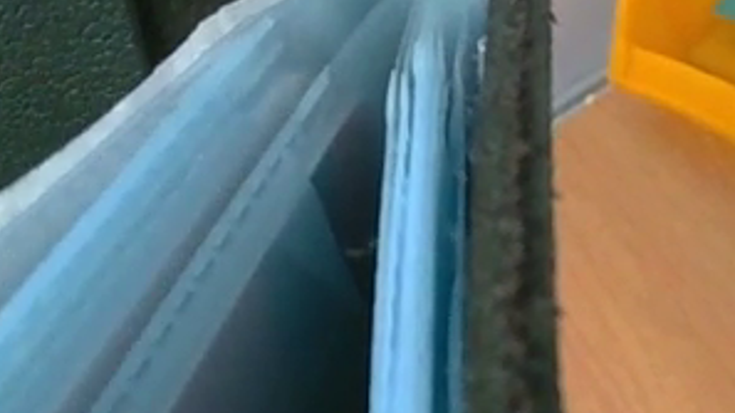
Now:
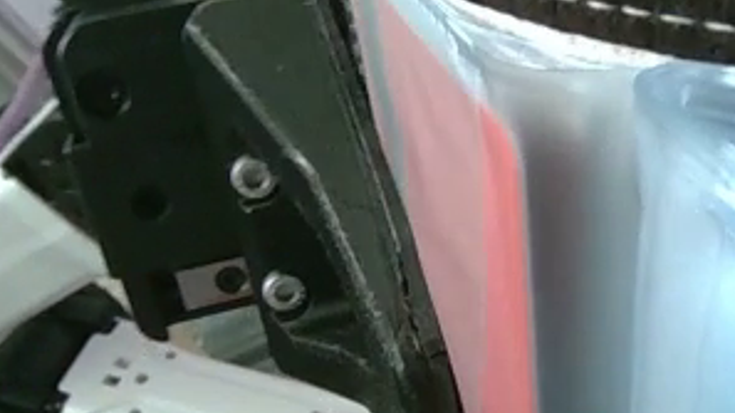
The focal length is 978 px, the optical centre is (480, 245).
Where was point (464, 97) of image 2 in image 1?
moved
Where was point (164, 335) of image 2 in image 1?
moved
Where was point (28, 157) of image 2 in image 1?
out of view
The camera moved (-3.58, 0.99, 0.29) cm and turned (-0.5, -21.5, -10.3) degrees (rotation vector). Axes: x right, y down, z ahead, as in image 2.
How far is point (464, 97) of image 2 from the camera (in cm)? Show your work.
Same point in image 1: it moved, so can't triangulate
Depth by eye ≈ 8.2 cm
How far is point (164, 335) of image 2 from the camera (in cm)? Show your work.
Same point in image 1: it moved, so can't triangulate
Depth by eye ≈ 18.6 cm
